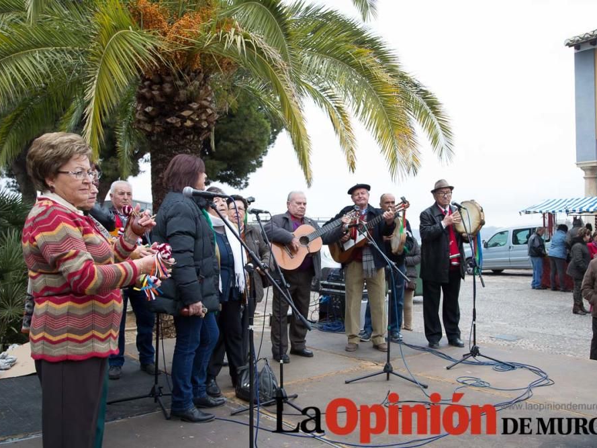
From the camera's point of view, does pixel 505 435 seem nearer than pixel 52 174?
No

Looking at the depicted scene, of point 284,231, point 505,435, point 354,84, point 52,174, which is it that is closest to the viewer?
point 52,174

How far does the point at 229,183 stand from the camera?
19.5 meters

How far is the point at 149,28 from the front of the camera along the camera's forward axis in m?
6.81

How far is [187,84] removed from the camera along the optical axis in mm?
7109

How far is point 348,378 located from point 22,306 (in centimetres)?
419

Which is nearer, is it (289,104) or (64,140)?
(64,140)

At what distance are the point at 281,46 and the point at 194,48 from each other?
111 cm

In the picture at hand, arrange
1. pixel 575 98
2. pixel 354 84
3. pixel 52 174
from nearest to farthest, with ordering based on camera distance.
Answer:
pixel 52 174
pixel 354 84
pixel 575 98

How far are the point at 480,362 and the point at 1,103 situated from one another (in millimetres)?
6602

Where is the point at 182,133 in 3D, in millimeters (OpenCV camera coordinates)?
(-1619, -1261, 7436)

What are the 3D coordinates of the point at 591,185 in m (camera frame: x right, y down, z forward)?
(12.39, -1.62, 22.54)

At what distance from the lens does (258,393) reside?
4.11 metres

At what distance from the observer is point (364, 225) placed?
5.96 m

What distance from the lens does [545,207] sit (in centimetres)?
1907

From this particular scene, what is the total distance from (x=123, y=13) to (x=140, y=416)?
451cm

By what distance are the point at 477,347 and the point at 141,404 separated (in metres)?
3.83

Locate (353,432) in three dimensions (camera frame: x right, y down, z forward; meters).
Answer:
(0.41, 1.57, 4.00)

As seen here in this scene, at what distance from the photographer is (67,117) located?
856 cm

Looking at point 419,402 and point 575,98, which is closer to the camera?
point 419,402

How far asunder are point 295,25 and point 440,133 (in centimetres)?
294

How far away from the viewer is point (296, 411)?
14.5 ft

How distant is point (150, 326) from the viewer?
18.3 ft
